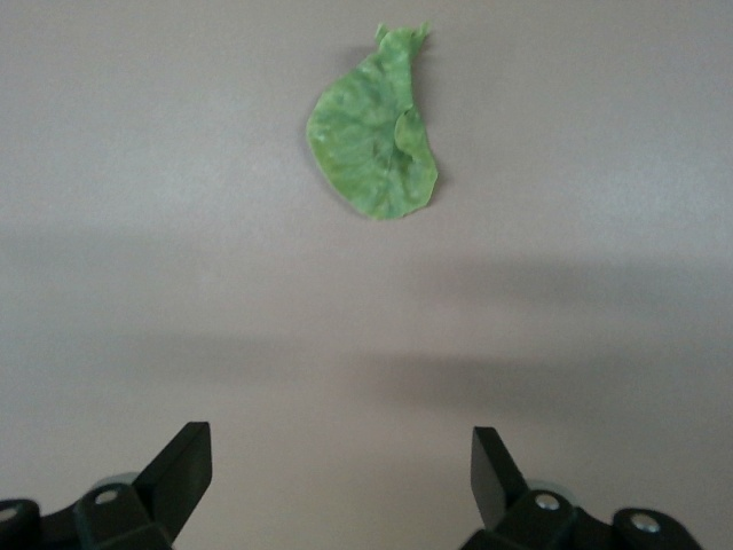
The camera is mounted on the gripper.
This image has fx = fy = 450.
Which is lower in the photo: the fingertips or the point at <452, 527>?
The point at <452, 527>

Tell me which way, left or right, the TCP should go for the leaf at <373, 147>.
Right

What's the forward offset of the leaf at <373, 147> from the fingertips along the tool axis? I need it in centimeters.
14.6 centimeters

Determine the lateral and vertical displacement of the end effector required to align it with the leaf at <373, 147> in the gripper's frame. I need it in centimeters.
Right: 1.3 centimeters / up: 13.9 centimeters

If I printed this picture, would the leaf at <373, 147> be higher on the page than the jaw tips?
Yes

